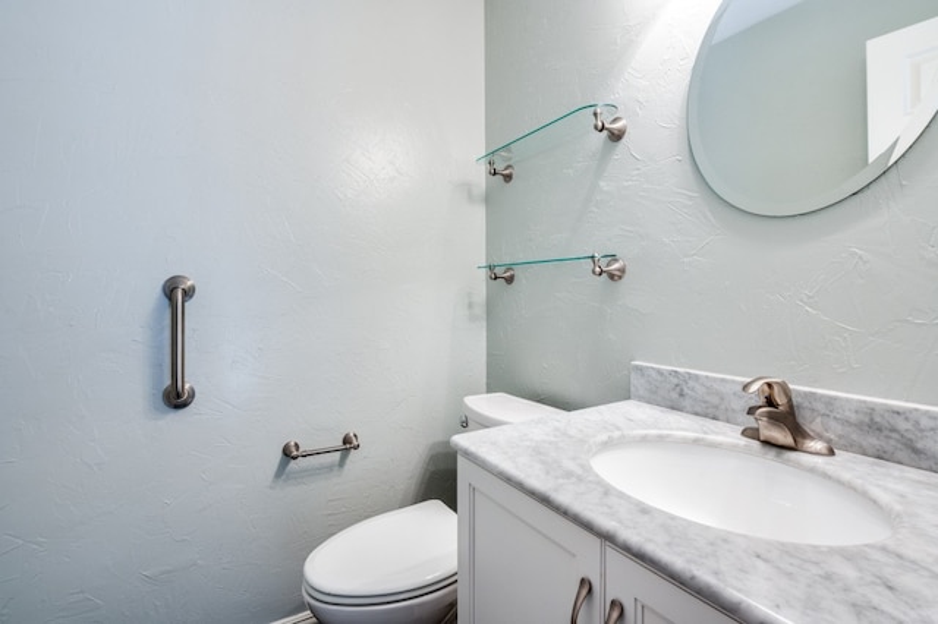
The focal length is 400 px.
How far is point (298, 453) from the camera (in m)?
1.23
